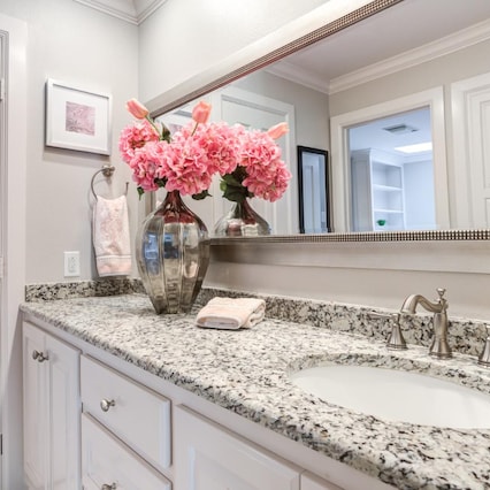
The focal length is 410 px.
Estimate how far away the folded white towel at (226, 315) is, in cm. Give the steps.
Edge pixels: (197, 313), (264, 314)
True span ≈ 18.7 cm
Span in pixels = √((264 − 197)² + (314 − 313)²) = 67 px
Distance from the camera = focal length × true span / span in pixels = 410 × 18.7 / 67 = 114.4 cm
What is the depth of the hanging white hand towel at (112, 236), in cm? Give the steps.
Edge pixels: (110, 198), (113, 276)
True span ≈ 34.9 cm
Span in pixels = √((113 − 110)² + (276 − 198)²) = 78 px
Distance from the camera = focal length × true span / span in pixels = 410 × 34.9 / 78 = 183.4 cm
